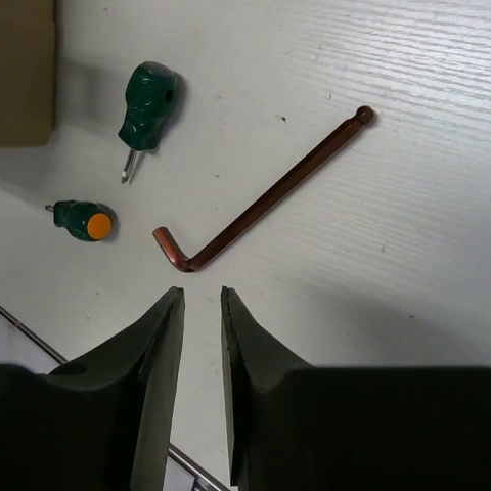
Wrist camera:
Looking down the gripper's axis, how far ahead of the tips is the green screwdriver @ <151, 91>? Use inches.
6.6

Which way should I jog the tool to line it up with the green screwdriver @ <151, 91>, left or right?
left

